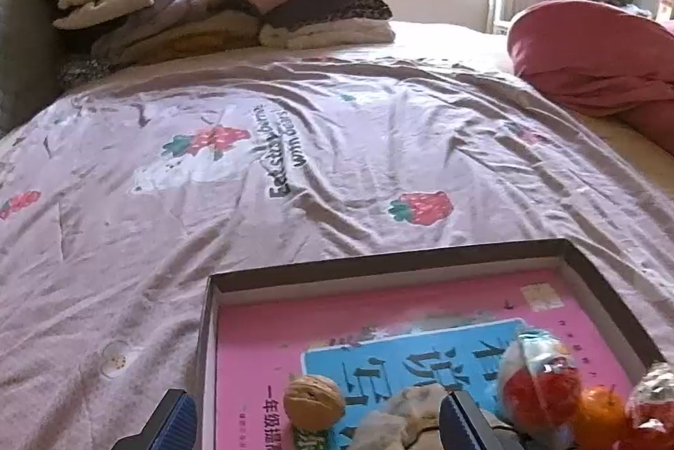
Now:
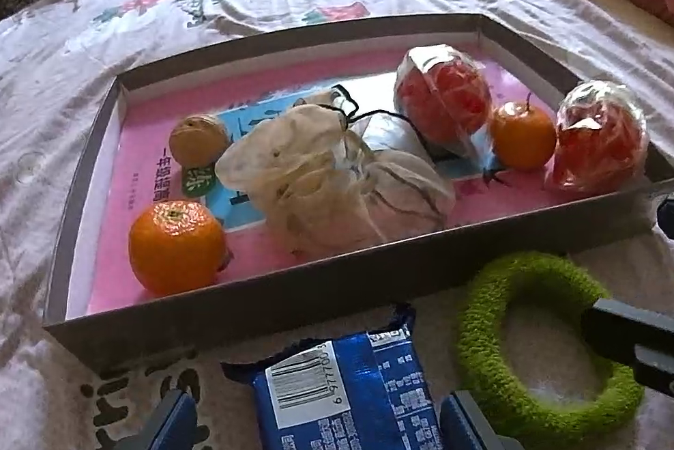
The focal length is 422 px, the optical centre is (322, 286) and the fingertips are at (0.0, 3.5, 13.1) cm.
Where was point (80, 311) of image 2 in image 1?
out of view
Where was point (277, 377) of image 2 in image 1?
out of view
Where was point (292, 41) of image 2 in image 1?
[390, 265]
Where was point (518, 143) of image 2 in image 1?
[596, 434]
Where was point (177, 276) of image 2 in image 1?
out of view
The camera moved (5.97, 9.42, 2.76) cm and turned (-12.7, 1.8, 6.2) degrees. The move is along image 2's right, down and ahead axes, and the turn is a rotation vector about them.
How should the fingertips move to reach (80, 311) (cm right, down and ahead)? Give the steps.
In image 1: out of view, so can't triangulate
Depth ≈ 15.9 cm
Right of the camera ≈ -10.3 cm
Down from the camera ≈ 1.1 cm
From the fingertips = (right, down, depth) - fingertips = (-10.3, 1.1, 15.9) - (0.0, 3.5, 13.1) = (-10.3, -2.4, 2.8) cm
Between the fingers? no
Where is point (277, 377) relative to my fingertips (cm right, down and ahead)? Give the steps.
In image 1: out of view, so can't triangulate
Depth ≈ 12.3 cm
Right of the camera = (x - centre x) * depth / focal length = (277 - 322) * 12.3 / 422 = -1.3 cm
Down from the camera = (y - centre y) * depth / focal length = (377 - 286) * 12.3 / 422 = 2.7 cm
From the fingertips = (right, down, depth) - fingertips = (-1.3, 2.7, 12.3) - (0.0, 3.5, 13.1) = (-1.3, -0.8, -0.8) cm
Between the fingers? yes
